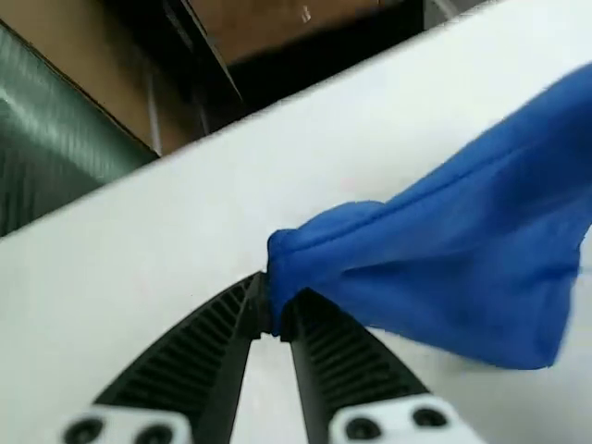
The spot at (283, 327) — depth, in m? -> 0.126 meters
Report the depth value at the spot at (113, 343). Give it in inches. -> 17.1 inches
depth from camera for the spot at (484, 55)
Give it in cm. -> 43.8 centimeters
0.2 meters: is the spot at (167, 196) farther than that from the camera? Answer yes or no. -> Yes
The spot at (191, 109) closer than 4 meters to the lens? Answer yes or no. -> Yes
